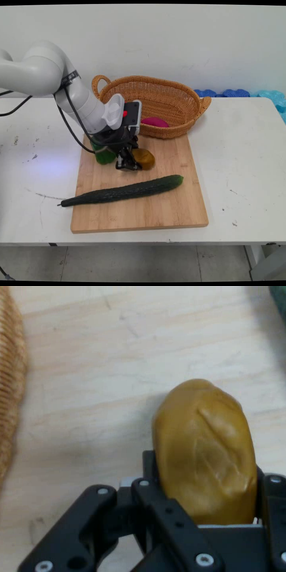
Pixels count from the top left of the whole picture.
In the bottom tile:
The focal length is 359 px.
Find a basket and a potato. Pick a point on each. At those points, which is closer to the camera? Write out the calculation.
Basket: pixel (3, 404), depth ≈ 20.2 cm
Potato: pixel (205, 459), depth ≈ 15.1 cm
Compare the depths: 15.1 < 20.2
Closer to the camera: potato
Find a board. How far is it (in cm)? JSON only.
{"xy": [101, 375], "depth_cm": 24.9}
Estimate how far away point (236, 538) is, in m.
0.113
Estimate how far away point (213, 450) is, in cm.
15.2
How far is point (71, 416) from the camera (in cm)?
24.9
